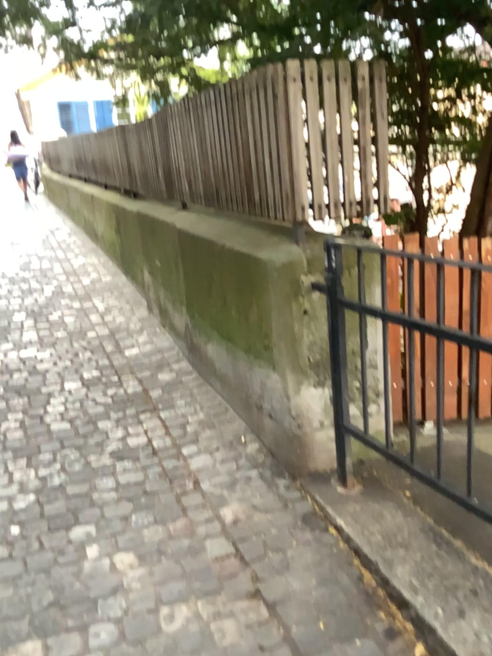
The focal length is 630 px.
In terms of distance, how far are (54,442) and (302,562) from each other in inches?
56.1

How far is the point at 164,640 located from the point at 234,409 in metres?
1.45

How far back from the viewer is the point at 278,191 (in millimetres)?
2497

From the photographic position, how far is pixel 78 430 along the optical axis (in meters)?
3.11

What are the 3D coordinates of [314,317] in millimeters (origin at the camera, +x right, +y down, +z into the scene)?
(271, -43, 2496)

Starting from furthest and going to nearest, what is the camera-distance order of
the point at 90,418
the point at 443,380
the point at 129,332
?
1. the point at 129,332
2. the point at 90,418
3. the point at 443,380

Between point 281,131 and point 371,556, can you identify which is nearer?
point 371,556

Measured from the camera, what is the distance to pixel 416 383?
244 cm

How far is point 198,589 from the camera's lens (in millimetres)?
2025

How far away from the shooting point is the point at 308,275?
2449mm

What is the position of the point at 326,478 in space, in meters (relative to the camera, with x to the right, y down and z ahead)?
(0.33, 0.61, 2.56)

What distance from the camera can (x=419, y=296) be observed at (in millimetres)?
2365

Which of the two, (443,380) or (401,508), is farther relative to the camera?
(443,380)

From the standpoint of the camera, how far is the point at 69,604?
1982 millimetres

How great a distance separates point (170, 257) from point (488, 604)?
272 centimetres

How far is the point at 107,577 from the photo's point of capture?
2.09 m

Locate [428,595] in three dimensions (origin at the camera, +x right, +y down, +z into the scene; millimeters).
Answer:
(534, 783, 1847)

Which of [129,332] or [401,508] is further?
[129,332]

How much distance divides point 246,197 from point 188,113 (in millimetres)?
879

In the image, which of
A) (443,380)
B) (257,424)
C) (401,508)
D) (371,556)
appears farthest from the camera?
(257,424)

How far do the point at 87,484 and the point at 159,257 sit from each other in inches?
79.7

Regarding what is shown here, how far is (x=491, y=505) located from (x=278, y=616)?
0.82m

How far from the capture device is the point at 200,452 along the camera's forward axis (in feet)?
9.35
